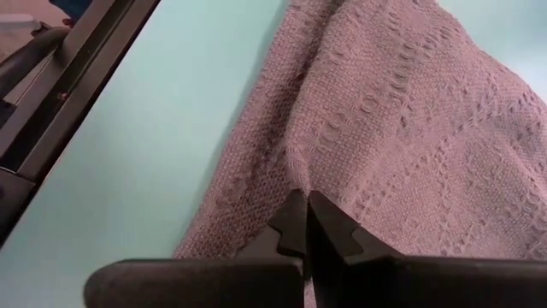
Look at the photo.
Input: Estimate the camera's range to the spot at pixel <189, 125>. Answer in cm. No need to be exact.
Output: 12 centimeters
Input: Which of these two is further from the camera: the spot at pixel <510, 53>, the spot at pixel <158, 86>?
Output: The spot at pixel <510, 53>
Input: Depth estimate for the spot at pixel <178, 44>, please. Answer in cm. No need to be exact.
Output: 12 centimeters
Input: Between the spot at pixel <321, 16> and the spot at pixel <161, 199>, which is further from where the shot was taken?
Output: The spot at pixel <321, 16>
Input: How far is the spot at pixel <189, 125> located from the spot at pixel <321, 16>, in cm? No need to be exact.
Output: 9 centimeters
